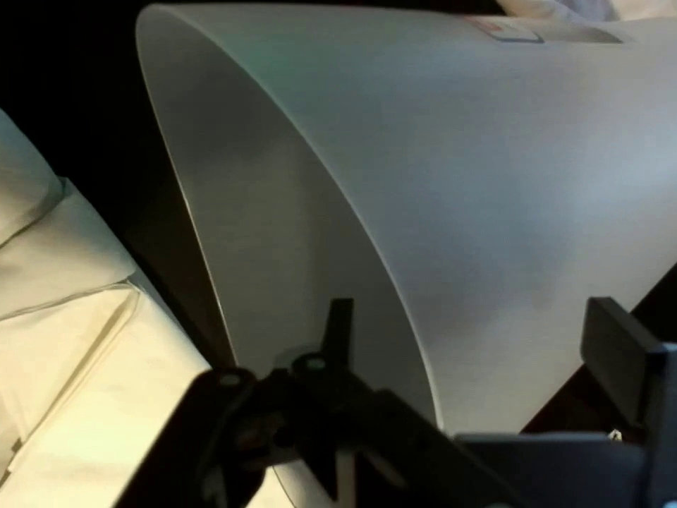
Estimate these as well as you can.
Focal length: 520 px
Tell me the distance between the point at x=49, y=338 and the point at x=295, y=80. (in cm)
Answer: Close to 17.5cm.
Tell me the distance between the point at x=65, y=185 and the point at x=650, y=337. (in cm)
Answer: Close to 23.8cm.
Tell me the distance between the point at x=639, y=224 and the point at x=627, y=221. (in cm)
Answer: Close to 1.0cm.
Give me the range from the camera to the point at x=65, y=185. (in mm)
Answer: Close to 242mm.
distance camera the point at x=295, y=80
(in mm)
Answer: Looks like 142mm.
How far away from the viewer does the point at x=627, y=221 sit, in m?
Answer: I'd estimate 0.192m.
